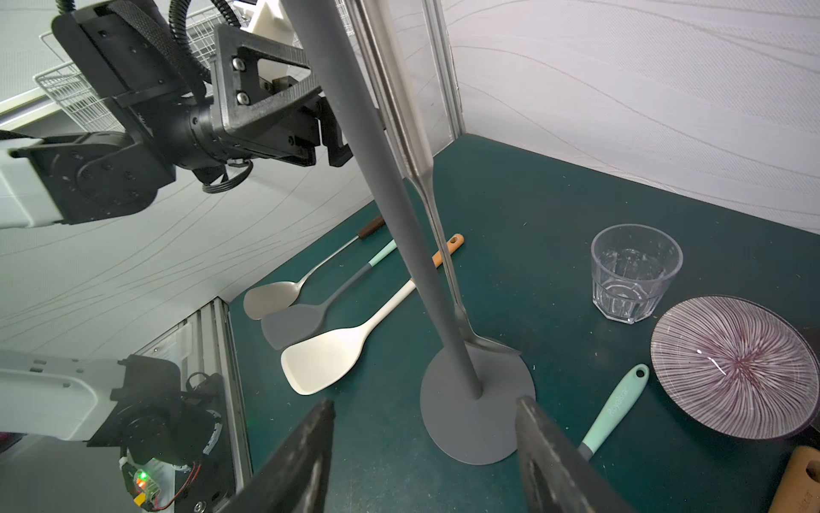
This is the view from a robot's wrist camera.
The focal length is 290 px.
* **forward end effector travel left to the spatula near x=317, y=360 (centimetres):** 25
* **the spatula near x=317, y=360 L/R of the gripper:** left
